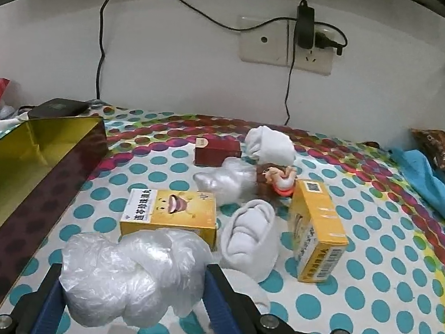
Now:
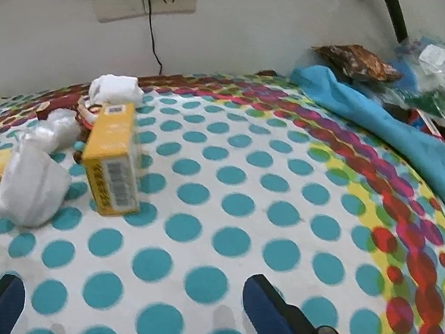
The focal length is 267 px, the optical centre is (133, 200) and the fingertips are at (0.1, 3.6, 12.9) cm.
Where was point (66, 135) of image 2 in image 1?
[248, 190]
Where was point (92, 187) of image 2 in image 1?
[309, 262]
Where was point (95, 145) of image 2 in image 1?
[322, 230]
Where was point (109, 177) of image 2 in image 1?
[327, 258]
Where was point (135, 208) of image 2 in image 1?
[325, 279]
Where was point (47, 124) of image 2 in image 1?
[229, 173]
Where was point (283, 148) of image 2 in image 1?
[400, 234]
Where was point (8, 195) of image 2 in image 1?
[254, 256]
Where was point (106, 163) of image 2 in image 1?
[333, 248]
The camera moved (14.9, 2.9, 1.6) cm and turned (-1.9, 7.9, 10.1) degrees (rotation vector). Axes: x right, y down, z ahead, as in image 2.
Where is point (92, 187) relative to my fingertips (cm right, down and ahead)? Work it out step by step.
Same point in image 1: (309, 262)
Lens distortion: too large to triangulate
Depth by eye ~ 17.7 cm
Right of the camera = (x - centre x) * depth / focal length = (92 - 133) * 17.7 / 267 = -2.7 cm
Down from the camera = (y - centre y) * depth / focal length = (187 - 200) * 17.7 / 267 = -0.9 cm
From the fingertips = (right, down, depth) - fingertips = (-2.7, -0.9, 17.7) - (0.1, 3.6, 12.9) = (-2.8, -4.5, 4.8) cm
Between the fingers? no
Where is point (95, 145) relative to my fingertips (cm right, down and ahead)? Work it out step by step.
Same point in image 1: (322, 230)
Lens distortion: too large to triangulate
Depth by eye ~ 17.2 cm
Right of the camera = (x - centre x) * depth / focal length = (95 - 133) * 17.2 / 267 = -2.4 cm
Down from the camera = (y - centre y) * depth / focal length = (145 - 200) * 17.2 / 267 = -3.5 cm
From the fingertips = (right, down, depth) - fingertips = (-2.4, -3.5, 17.2) - (0.1, 3.6, 12.9) = (-2.5, -7.1, 4.3) cm
Between the fingers? no
